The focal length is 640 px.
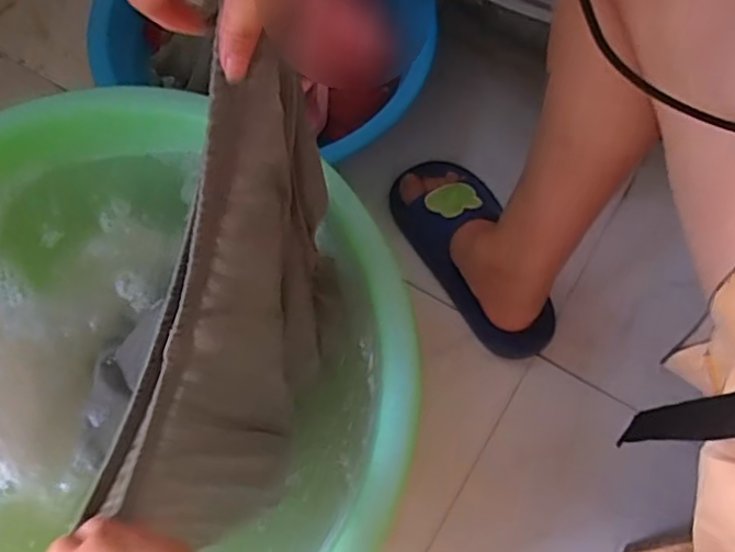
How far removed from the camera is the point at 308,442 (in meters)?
0.49

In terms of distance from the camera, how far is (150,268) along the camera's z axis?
57.3cm

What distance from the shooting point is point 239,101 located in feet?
1.15

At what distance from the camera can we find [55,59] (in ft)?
2.75

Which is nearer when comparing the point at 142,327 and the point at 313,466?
the point at 313,466

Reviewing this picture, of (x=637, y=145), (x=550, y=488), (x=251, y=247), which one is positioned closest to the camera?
(x=251, y=247)

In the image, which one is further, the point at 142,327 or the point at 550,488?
the point at 550,488

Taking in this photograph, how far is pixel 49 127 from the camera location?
0.57 metres

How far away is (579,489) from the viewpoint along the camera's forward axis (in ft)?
2.13

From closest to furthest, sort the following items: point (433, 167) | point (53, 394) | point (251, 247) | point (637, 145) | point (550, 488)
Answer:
point (251, 247)
point (637, 145)
point (53, 394)
point (550, 488)
point (433, 167)

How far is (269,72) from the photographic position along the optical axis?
35.4cm

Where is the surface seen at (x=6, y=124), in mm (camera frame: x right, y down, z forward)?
(-312, -131, 567)

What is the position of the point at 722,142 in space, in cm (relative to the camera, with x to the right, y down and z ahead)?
(21.1, -7.9, 38.2)

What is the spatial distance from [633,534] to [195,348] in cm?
47.6

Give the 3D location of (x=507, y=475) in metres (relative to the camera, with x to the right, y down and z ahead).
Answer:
(0.146, 0.208, 0.664)

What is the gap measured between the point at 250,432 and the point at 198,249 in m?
0.17

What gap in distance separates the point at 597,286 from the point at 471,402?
193 millimetres

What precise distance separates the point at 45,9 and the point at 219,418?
660mm

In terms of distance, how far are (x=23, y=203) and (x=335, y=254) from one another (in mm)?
290

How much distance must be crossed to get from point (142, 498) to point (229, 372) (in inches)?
3.82

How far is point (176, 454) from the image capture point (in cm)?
42.9

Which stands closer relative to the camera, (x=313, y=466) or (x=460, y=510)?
(x=313, y=466)

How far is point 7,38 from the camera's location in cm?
85.4
